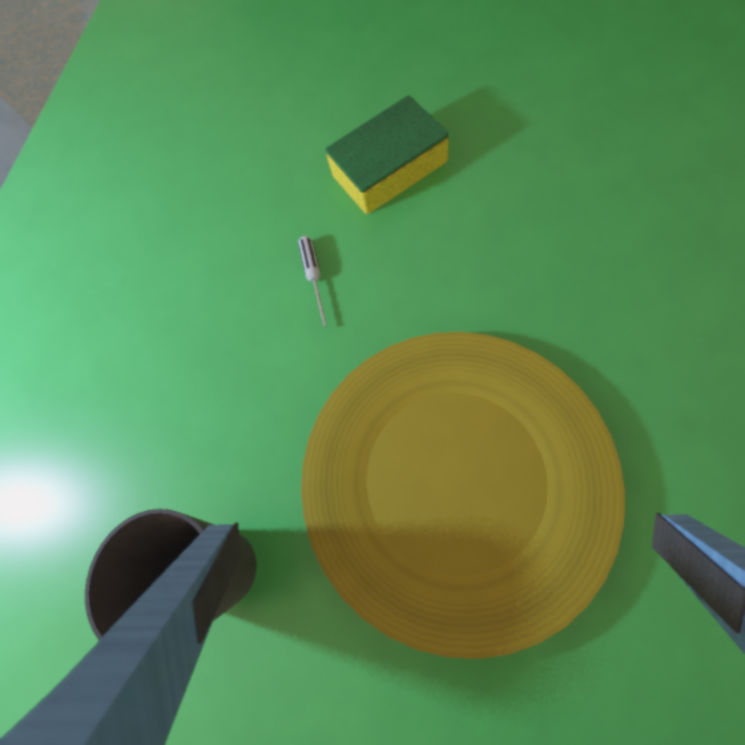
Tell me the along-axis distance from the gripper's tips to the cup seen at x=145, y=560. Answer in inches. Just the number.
8.4
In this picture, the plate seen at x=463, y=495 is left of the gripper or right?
right
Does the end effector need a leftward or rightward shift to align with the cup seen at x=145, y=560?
left
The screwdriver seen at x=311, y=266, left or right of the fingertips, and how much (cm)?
left 8.1
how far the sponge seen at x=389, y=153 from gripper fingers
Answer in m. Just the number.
0.447
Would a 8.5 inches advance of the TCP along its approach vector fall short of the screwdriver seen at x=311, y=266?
Yes.
